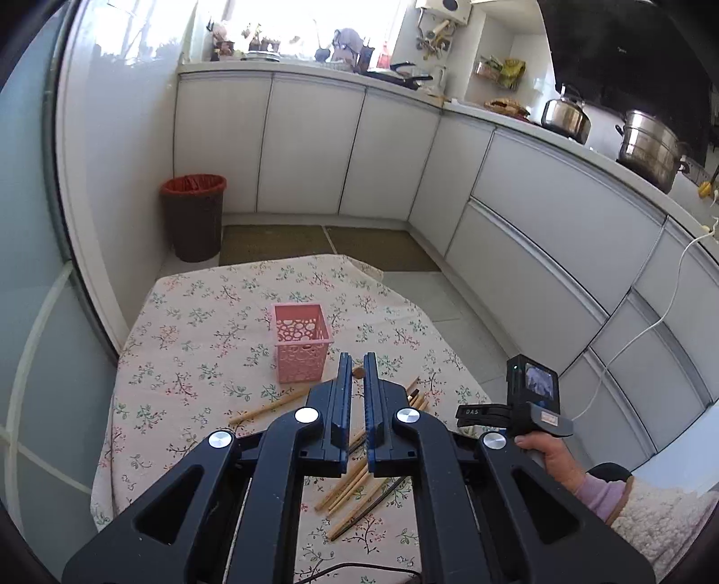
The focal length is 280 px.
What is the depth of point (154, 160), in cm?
68.6
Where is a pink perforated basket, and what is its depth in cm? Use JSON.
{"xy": [310, 345], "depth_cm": 34.7}
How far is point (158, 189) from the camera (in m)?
0.785
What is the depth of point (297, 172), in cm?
114.0
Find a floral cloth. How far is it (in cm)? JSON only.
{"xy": [198, 353], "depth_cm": 39.2}
